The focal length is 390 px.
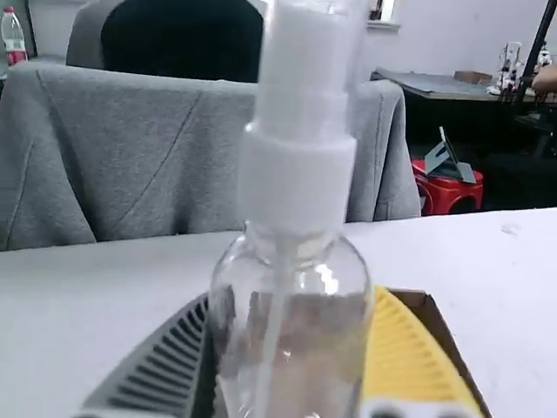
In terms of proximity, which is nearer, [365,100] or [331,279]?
[331,279]

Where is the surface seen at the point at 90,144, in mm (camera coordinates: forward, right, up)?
(431, -206, 72)

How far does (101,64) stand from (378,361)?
30.52 inches

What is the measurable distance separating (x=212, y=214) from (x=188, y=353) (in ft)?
1.249

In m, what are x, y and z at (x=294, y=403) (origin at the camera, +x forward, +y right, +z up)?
(0.121, 0.005, -0.059)

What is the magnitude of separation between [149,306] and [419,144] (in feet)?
5.942

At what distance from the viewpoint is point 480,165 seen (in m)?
1.697

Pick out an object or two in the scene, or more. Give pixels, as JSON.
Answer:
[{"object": "clear bottle", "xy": [291, 340]}]

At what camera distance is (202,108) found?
430mm

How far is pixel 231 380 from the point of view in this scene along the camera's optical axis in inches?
5.03

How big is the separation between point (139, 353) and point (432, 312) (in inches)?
11.16

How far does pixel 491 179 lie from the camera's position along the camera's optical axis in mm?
1631

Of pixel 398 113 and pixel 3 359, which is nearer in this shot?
pixel 3 359

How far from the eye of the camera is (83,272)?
43.0 cm

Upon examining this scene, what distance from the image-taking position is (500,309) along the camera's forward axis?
16.64 inches

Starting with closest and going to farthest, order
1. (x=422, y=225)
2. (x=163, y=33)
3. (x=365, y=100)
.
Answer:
1. (x=365, y=100)
2. (x=422, y=225)
3. (x=163, y=33)

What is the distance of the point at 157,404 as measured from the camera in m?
0.102

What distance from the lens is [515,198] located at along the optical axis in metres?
1.511
